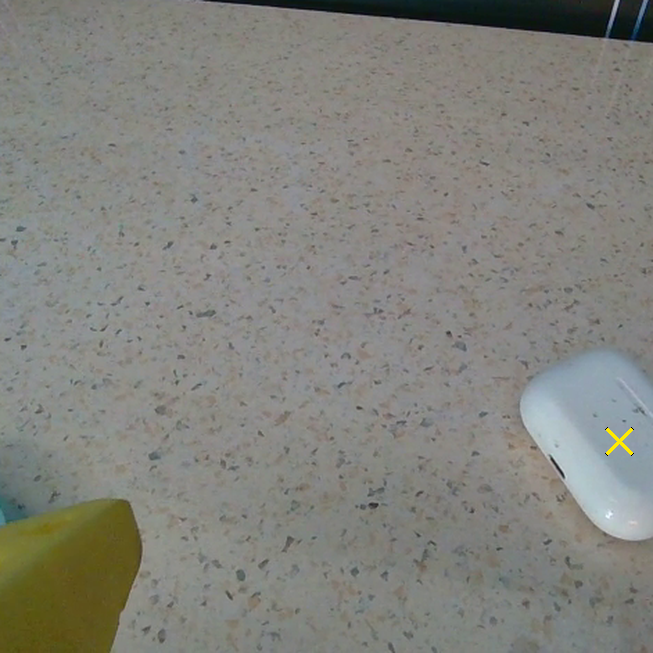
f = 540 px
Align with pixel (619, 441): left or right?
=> right
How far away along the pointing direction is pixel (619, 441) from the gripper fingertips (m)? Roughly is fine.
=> 0.06 m
